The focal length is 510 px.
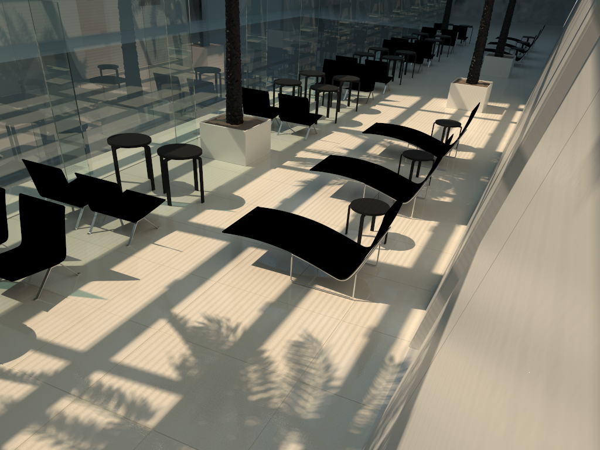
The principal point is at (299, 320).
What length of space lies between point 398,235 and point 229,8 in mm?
4957

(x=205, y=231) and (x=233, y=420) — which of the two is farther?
(x=205, y=231)

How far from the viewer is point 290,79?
12577mm

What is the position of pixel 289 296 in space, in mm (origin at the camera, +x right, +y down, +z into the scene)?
(-129, -277, 6078)

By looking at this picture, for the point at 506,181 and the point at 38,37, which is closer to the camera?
the point at 506,181

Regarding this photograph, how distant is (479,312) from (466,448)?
0.62m

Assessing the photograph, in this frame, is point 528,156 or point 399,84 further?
point 399,84

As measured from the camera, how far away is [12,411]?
14.4 feet

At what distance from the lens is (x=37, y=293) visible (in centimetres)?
585

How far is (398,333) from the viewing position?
559 centimetres

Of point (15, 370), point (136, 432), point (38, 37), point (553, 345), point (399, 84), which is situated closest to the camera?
point (553, 345)

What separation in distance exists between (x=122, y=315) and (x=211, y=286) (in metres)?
1.12

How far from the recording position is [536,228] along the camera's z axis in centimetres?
101

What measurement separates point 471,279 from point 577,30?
3.99m

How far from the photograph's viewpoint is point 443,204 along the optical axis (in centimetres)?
865

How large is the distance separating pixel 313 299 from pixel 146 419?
8.17 ft

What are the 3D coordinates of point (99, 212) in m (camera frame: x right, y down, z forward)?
(-2.73, -1.47, 6.97)

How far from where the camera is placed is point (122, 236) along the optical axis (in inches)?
279

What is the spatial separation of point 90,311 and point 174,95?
5882mm

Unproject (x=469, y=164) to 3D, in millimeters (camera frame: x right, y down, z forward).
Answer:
(3459, -3163, 10416)

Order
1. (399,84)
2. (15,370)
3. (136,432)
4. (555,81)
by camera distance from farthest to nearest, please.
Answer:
(399,84) → (15,370) → (136,432) → (555,81)

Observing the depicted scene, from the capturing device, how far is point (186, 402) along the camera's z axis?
4579mm

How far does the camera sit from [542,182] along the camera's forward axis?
1.29 m
